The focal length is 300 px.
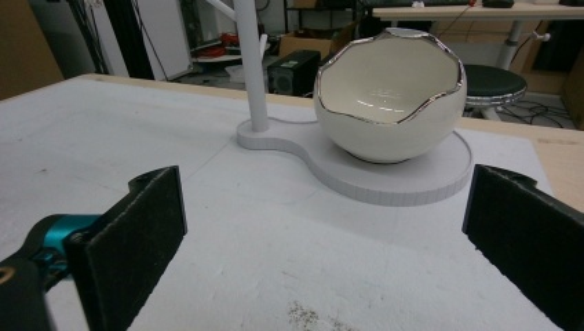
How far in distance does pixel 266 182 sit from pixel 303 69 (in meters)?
1.497

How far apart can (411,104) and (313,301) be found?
0.206 metres

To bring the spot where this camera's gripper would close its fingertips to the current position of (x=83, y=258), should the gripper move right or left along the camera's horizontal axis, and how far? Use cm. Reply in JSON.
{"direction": "left", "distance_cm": 4.8}

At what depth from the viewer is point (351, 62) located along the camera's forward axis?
29.5 centimetres

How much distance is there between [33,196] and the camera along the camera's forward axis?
0.291 metres

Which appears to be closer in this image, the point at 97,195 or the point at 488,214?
the point at 488,214

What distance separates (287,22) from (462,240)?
9.627 feet

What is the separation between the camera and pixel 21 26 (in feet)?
4.185

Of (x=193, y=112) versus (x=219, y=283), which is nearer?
(x=219, y=283)

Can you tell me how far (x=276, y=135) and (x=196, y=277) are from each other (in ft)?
0.581

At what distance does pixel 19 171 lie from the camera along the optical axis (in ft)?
1.079

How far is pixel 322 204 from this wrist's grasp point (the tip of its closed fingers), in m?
0.150

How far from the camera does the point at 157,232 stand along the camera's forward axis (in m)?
0.078

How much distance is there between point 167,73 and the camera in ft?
7.566

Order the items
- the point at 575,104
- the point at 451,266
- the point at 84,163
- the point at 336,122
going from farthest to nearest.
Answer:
the point at 575,104 > the point at 84,163 > the point at 336,122 > the point at 451,266

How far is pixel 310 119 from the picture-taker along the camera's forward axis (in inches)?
15.61

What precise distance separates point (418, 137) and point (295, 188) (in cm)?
11.5

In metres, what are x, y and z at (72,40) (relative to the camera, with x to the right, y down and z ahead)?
(-1.257, -0.722, 1.705)

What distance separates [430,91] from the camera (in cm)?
27.1

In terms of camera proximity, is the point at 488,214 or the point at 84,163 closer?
the point at 488,214

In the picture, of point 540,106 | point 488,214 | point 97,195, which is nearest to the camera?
point 488,214

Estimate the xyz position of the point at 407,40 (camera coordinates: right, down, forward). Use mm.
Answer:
(104, -113, 267)

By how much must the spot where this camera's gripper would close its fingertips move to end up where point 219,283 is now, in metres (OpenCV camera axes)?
(-0.057, 0.070, 0.088)

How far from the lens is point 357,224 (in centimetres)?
23.8

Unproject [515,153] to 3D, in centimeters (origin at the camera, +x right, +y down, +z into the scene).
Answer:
(23.4, -1.3, 30.8)

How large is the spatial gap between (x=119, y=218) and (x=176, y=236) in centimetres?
2.7

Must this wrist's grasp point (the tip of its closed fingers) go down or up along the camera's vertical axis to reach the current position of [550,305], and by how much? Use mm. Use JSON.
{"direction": "down", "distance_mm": 23}
